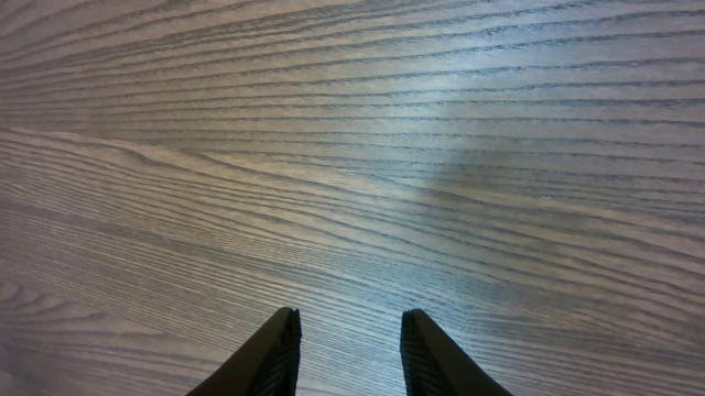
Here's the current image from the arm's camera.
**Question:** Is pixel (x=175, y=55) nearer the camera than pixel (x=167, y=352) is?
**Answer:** yes

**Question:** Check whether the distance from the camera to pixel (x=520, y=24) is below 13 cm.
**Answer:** no

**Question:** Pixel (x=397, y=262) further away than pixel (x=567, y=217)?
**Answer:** yes

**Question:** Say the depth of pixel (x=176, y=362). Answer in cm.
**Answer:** 31.4

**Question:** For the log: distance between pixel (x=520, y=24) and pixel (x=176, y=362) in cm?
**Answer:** 36.1

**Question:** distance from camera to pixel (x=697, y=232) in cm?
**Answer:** 17.6

